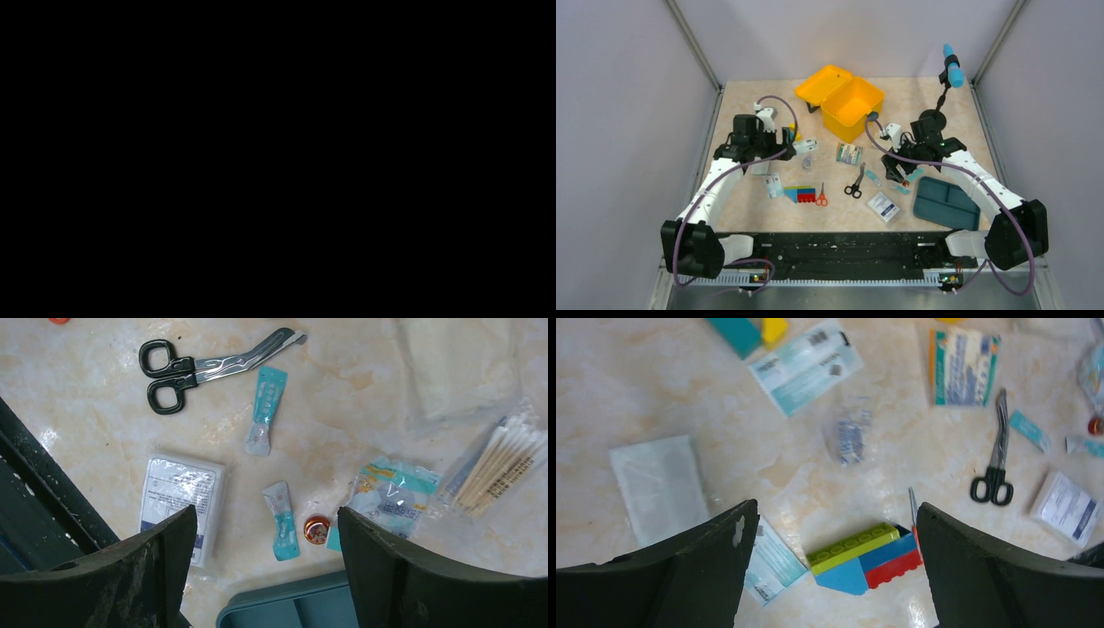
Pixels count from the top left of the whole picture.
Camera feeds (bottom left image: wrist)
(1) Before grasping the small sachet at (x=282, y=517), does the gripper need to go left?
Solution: no
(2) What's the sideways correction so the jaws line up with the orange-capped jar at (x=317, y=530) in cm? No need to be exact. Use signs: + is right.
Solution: 4
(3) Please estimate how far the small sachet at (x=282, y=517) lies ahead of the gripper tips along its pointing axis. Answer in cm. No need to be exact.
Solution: 6
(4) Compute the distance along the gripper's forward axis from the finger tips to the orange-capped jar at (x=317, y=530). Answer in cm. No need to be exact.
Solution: 5
